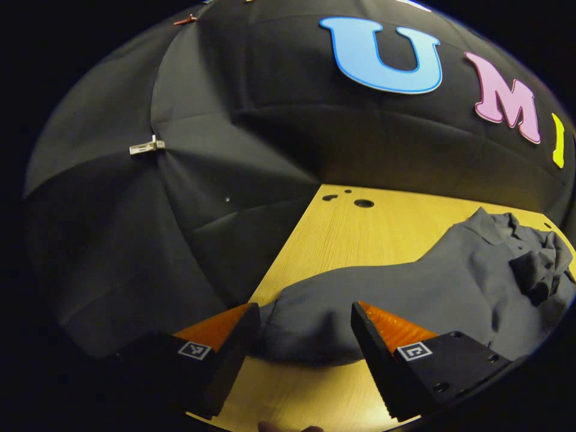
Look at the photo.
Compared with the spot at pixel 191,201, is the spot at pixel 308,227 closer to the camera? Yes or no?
Yes.

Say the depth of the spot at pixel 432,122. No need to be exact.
Somewhere near 0.33 m.

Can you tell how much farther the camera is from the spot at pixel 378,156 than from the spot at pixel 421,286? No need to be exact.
My estimate is 0.27 m.

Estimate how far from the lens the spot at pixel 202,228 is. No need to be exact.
Around 0.51 m.

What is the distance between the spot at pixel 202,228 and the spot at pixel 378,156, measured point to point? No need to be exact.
The distance is about 0.55 m.

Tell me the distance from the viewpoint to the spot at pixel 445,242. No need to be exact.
About 0.27 m from the camera.

